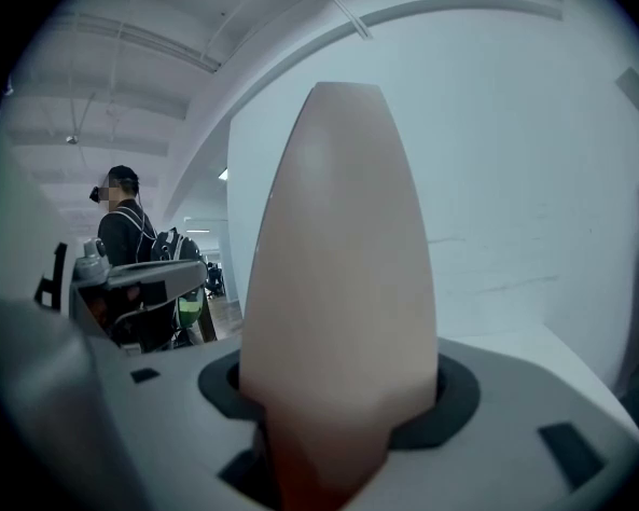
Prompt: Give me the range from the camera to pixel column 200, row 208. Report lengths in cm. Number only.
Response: 387.6

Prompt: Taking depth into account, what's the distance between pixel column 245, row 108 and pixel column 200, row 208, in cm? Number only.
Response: 410.2

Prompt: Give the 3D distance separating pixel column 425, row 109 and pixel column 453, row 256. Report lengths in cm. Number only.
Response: 46.1

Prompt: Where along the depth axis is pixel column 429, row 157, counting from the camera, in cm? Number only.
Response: 36.1

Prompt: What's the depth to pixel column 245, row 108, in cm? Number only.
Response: 83.3

